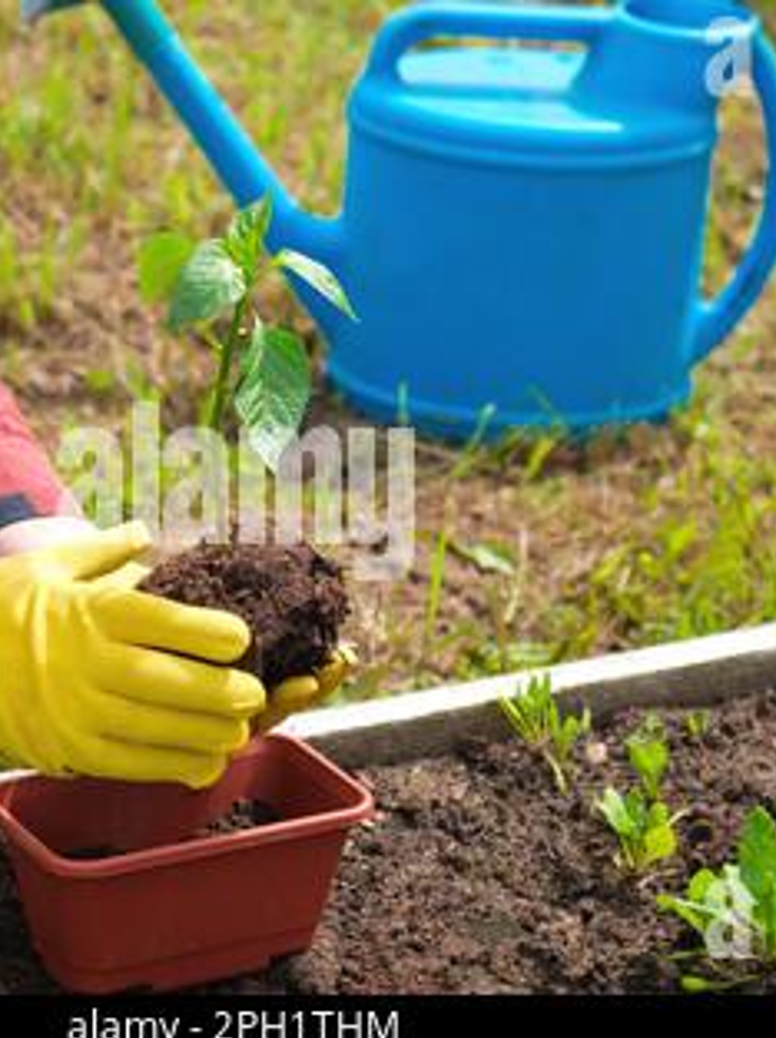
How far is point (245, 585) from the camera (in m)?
1.45
